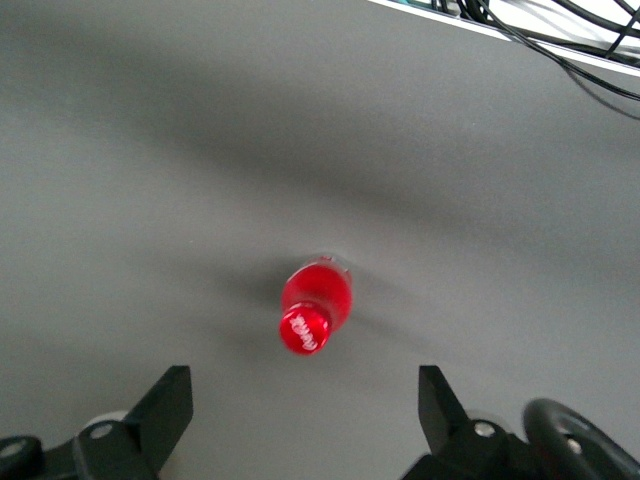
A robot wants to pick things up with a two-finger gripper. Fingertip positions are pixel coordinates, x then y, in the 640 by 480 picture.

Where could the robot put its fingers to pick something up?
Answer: [[273, 290], [353, 315]]

